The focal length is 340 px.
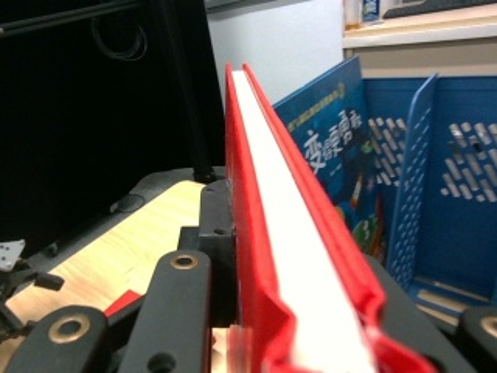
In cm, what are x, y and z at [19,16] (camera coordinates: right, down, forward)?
(-86.4, -64.3, 118.9)

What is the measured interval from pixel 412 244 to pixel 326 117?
198 mm

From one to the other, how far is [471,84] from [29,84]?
149.5 centimetres

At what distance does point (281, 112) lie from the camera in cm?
27.1

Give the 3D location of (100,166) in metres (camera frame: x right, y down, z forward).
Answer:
(-0.767, -0.100, 1.677)

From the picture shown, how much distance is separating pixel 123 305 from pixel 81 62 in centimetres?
134.0

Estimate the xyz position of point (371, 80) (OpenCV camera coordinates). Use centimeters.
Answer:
(13.4, -11.6, 38.0)

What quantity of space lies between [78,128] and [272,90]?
0.985 metres

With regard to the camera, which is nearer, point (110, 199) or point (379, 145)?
point (379, 145)

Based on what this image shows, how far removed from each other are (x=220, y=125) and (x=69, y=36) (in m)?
0.801

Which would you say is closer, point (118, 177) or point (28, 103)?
point (28, 103)

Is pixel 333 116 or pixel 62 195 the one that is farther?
pixel 62 195

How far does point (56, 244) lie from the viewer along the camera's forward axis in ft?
5.306

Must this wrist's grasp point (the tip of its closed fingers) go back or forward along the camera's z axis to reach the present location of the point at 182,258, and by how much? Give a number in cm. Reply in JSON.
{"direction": "back", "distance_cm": 4.0}

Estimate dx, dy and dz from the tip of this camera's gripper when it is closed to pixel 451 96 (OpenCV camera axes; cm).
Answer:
(19.8, -9.5, 23.3)

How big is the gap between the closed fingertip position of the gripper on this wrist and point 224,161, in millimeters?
1788

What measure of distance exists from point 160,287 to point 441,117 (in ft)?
1.230

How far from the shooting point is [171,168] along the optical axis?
199.9cm

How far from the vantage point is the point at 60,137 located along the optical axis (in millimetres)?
1452

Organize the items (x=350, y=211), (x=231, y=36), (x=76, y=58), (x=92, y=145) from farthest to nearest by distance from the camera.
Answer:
1. (x=231, y=36)
2. (x=92, y=145)
3. (x=76, y=58)
4. (x=350, y=211)

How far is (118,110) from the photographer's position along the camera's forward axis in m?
1.670

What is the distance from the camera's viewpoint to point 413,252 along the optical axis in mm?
437

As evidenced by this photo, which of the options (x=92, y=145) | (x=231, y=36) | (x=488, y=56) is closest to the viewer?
(x=488, y=56)

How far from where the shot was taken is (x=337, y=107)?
34.0 cm

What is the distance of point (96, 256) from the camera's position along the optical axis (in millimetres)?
624

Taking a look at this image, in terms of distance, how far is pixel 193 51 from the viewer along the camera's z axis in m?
1.603

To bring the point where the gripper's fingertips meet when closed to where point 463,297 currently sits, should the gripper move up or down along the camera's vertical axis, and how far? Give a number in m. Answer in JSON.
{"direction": "down", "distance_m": 0.129}
